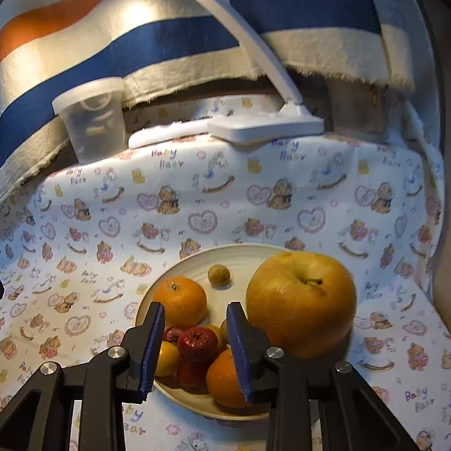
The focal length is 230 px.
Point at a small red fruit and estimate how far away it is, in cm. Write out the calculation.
Pixel: (196, 344)
Opposite edges: (178, 348), (217, 339)
Size in pixels = √((217 - 178)² + (348 - 339)²) = 40 px
Physical size ≈ 2.7 cm
Depth = focal length × physical size / size in pixels = 230 × 2.7 / 40 = 15.5 cm
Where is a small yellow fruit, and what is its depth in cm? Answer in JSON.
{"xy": [169, 357], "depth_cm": 15.2}
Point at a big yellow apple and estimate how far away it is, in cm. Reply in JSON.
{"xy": [301, 296], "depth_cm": 12.9}
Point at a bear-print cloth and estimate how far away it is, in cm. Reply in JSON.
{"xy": [77, 245], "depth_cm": 33.6}
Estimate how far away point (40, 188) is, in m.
0.290
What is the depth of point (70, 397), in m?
0.061
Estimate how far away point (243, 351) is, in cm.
7.8
